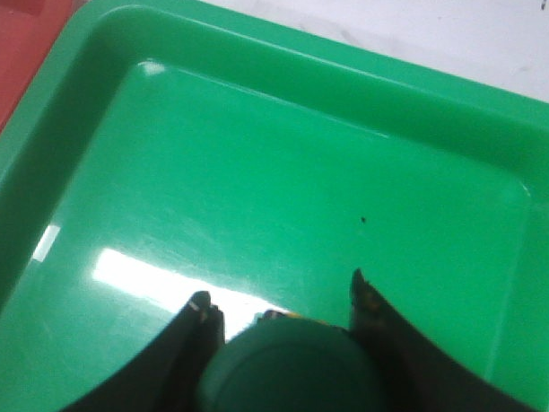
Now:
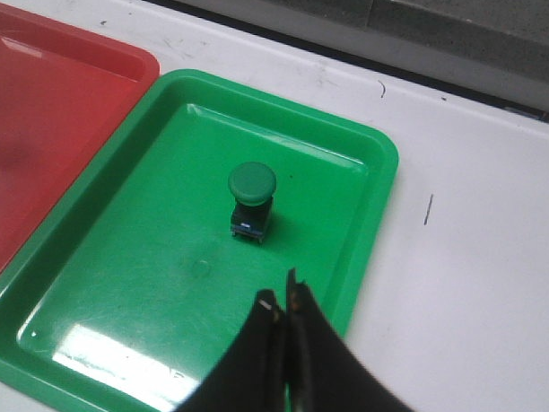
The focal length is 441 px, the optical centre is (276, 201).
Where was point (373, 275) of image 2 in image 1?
out of view
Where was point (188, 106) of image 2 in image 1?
[145, 64]
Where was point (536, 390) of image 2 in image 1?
out of view
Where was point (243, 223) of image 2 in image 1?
hidden
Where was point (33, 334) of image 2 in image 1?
out of view
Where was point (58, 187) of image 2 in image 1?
out of view
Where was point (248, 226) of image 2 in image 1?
hidden
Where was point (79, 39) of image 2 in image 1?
out of view
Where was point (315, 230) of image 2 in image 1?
hidden
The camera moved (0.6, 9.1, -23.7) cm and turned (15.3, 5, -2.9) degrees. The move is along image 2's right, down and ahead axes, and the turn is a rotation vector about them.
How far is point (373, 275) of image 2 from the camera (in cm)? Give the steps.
Same point in image 1: out of view, so can't triangulate
Depth by eye ≈ 39.1 cm
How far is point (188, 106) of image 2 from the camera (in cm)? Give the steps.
Same point in image 1: (145, 64)
Lens distortion: small
With the camera's turn undone = (145, 64) rotated by (-15.3, -5, 2.9) degrees = (113, 177)
Parallax in x = 113 − 188 = -75 px
Pixels from centre = 113 − 276 = -163 px
Depth = (focal length × move right − pixels from centre × move ahead) / parallax = (441 × 0.6 − (-163) × (-23.7)) / (-75) = (264.6 − 3863.1) / (-75) = -3598.5 / (-75) = 48.0 cm
